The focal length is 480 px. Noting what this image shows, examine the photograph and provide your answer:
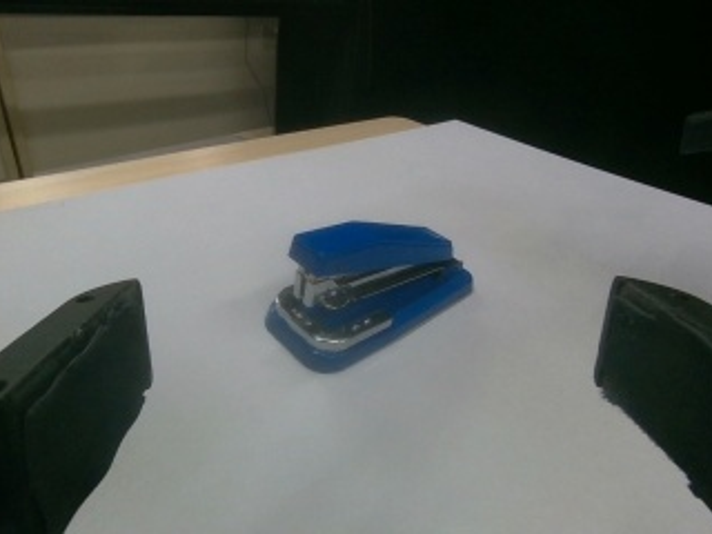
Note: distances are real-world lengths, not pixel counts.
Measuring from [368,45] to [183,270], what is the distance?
1.091 meters

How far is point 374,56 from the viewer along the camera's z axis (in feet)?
3.996

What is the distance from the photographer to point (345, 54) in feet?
4.249

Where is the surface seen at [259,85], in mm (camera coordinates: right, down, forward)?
(-361, -671, 1763)

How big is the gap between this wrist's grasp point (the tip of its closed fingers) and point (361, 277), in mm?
145

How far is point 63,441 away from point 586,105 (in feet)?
3.157

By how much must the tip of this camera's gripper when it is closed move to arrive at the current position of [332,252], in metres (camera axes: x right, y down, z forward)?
(-0.013, -0.014, 0.115)

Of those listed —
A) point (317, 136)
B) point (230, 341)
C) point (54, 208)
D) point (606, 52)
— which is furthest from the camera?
point (606, 52)

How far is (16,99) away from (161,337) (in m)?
1.316

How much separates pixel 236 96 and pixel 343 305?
1646 mm

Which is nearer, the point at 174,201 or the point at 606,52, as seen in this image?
the point at 174,201

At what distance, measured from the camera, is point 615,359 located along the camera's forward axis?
82 millimetres

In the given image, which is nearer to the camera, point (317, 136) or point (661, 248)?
point (661, 248)

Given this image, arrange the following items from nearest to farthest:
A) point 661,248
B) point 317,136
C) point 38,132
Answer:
point 661,248
point 317,136
point 38,132

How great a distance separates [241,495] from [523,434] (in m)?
0.130

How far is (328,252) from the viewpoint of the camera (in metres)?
0.227

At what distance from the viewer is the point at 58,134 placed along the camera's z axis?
130.9 centimetres

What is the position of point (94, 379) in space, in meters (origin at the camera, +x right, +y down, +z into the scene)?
(-0.038, 0.016, 0.067)

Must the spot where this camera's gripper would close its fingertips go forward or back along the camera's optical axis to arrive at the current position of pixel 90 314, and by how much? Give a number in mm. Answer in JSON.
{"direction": "back", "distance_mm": 44}

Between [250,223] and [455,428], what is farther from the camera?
[250,223]

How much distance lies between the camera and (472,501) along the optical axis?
0.637 feet

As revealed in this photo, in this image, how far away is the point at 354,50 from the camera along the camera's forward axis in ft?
4.154

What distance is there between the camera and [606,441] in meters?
0.231

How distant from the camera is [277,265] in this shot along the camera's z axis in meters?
0.317

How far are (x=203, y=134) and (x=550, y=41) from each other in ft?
3.892

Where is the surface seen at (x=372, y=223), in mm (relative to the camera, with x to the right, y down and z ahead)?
(9, -24, 268)

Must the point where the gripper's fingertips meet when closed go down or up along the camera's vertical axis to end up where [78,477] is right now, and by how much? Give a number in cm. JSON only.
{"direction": "down", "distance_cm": 2.1}
